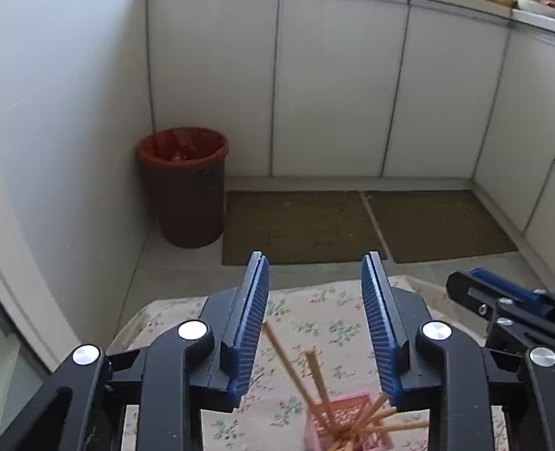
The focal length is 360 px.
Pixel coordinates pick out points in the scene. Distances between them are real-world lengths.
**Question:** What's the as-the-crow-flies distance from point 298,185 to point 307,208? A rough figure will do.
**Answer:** 10 centimeters

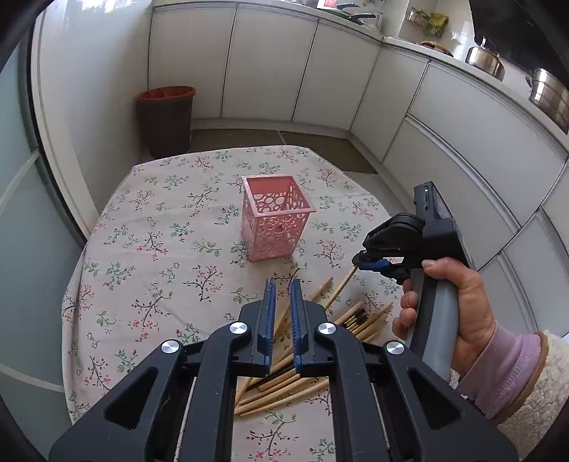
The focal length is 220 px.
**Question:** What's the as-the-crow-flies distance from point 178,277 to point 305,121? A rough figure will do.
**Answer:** 120 centimeters

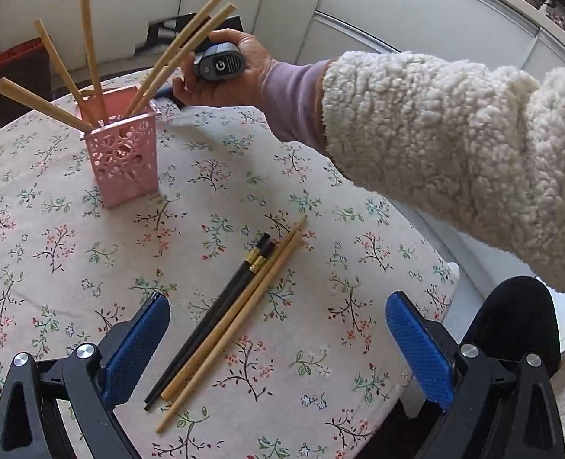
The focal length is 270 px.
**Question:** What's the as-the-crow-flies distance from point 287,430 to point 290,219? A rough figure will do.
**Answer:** 22 centimeters

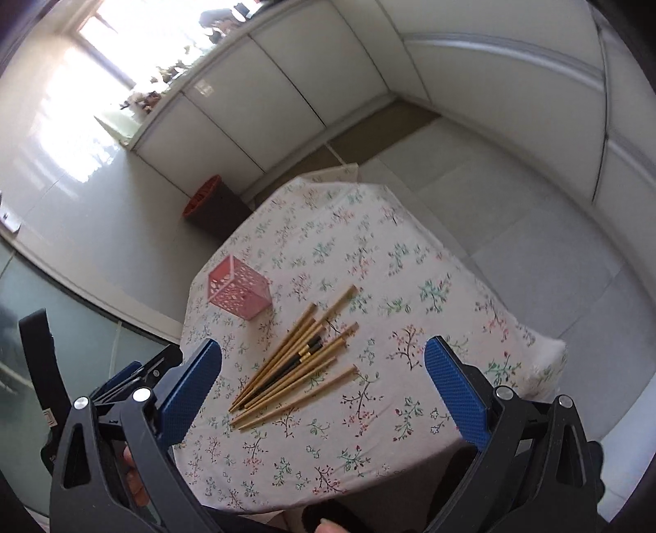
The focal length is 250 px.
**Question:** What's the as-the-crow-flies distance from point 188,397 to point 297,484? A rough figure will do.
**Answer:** 31 centimeters

